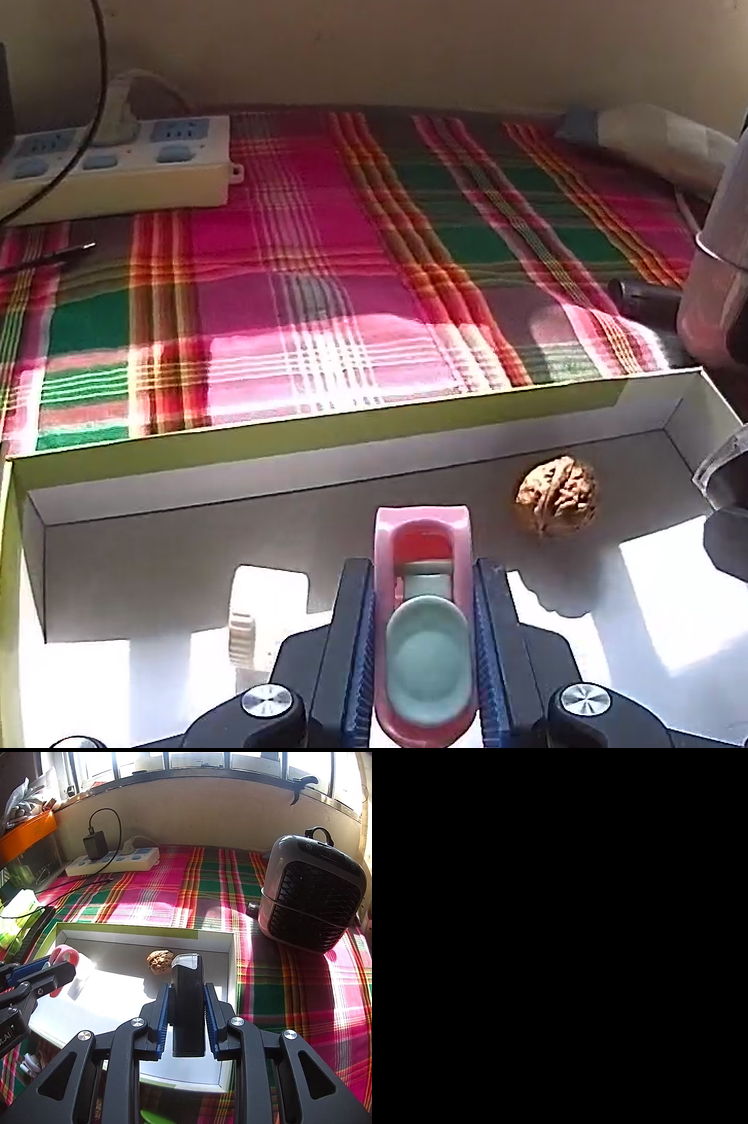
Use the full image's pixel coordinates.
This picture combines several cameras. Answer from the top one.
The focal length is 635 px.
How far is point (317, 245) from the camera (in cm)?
30.4
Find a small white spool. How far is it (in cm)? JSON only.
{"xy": [259, 614], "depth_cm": 14.5}
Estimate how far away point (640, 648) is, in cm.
18.4
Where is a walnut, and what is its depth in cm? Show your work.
Pixel: (556, 496)
Opposite edges: (515, 496), (597, 496)
Apparent size = 597 − 515 = 82 px
Actual size ≈ 2.6 cm
Depth = focal length × actual size / apparent size = 635 × 2.6 / 82 = 20.1 cm
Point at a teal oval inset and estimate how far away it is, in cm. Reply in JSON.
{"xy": [423, 644], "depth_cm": 10.1}
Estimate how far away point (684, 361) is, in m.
0.288
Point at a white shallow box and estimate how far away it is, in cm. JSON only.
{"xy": [319, 426], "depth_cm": 18.3}
